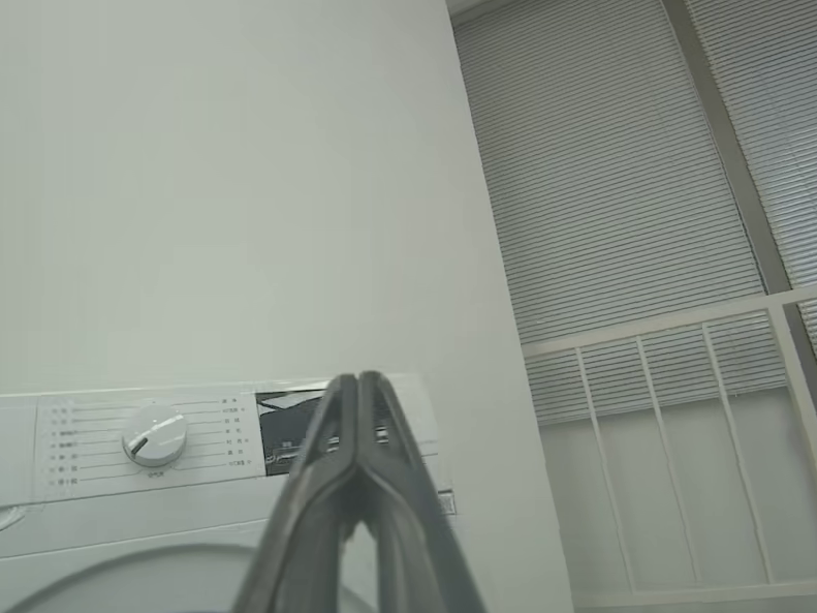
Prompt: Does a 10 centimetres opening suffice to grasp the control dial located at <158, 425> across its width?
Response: Yep

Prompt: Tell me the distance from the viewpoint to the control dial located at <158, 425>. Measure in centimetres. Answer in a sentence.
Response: In this image, the depth of the control dial located at <158, 425> is roughly 46.2 centimetres.

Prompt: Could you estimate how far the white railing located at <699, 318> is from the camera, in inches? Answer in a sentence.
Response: Along the camera's viewing axis, the white railing located at <699, 318> is 58.8 inches out.

